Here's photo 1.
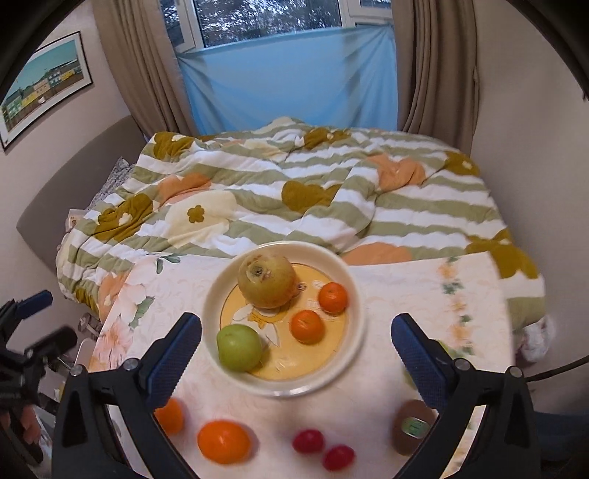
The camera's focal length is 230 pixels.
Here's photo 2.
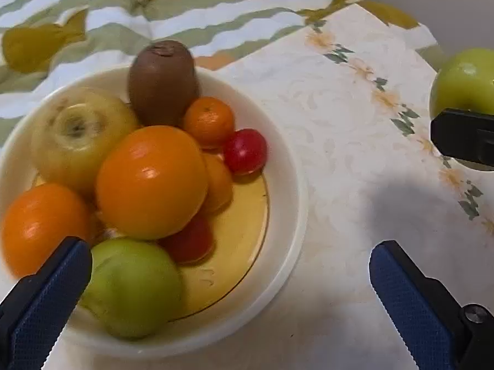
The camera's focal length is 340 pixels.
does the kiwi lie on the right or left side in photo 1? Right
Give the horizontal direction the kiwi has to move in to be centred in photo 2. Right
